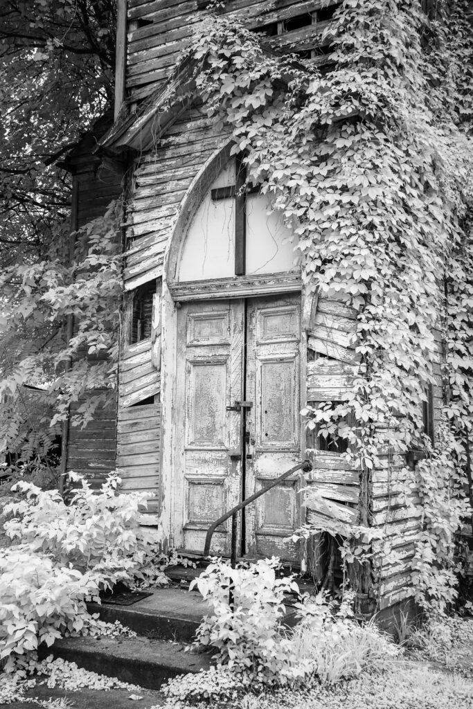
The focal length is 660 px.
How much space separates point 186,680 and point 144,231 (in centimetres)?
444

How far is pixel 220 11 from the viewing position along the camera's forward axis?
7.01 meters

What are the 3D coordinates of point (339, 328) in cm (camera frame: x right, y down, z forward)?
(88, -22, 563)

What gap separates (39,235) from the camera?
37.9 feet

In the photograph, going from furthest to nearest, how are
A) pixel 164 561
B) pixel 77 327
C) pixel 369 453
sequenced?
1. pixel 77 327
2. pixel 164 561
3. pixel 369 453

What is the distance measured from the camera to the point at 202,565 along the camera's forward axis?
251 inches

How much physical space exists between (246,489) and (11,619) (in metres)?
2.39

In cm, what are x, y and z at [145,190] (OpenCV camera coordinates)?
(-98, -178, 713)

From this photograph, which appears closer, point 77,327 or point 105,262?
point 105,262

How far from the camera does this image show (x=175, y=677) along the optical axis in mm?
4508

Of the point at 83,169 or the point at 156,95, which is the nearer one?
the point at 156,95

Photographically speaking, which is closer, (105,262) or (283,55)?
(283,55)

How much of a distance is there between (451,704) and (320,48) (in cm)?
563

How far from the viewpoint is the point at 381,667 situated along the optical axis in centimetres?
486

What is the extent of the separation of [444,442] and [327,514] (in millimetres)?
1843

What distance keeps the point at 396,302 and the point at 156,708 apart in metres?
3.59

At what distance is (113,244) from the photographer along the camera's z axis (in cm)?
783

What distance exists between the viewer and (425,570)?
19.5ft

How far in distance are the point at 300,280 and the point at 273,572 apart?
2641 mm

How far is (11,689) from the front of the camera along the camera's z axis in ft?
15.3

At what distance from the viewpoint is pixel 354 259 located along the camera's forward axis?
215 inches

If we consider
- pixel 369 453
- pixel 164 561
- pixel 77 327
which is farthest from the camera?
pixel 77 327

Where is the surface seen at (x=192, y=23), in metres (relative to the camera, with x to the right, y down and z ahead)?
(-0.48, -3.58, 7.13)
